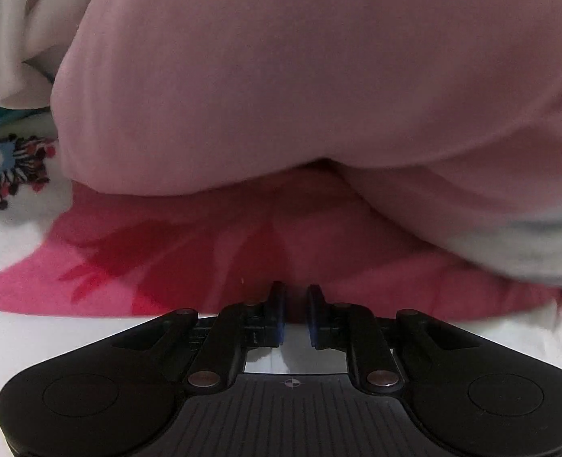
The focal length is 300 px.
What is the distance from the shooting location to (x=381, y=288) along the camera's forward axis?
157mm

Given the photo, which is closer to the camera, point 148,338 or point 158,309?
point 148,338

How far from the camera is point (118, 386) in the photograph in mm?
55

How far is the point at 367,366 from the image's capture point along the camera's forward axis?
0.07 metres

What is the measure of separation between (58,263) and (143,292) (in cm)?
5.3

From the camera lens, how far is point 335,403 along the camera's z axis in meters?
0.05

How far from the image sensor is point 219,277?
0.14 m

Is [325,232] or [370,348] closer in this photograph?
[370,348]

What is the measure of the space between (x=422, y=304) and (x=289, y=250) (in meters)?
0.08

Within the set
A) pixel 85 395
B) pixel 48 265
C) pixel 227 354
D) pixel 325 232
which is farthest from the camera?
pixel 325 232

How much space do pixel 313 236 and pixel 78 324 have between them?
13.3 cm

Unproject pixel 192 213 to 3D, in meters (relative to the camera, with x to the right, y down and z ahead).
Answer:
(-0.049, -0.008, 0.162)

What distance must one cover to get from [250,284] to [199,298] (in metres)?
0.03

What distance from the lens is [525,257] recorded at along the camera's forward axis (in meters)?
0.12

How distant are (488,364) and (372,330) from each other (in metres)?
0.04

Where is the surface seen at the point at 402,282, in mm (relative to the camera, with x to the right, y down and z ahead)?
(70, 32, 162)

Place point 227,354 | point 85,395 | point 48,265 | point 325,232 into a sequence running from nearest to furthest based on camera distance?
1. point 85,395
2. point 227,354
3. point 48,265
4. point 325,232

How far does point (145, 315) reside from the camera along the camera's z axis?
0.408ft

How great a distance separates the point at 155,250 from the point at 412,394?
0.434ft

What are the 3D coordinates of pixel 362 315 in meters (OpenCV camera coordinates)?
(0.026, 0.028, 0.091)

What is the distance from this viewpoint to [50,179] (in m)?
0.15

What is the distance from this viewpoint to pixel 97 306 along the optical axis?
12.0cm
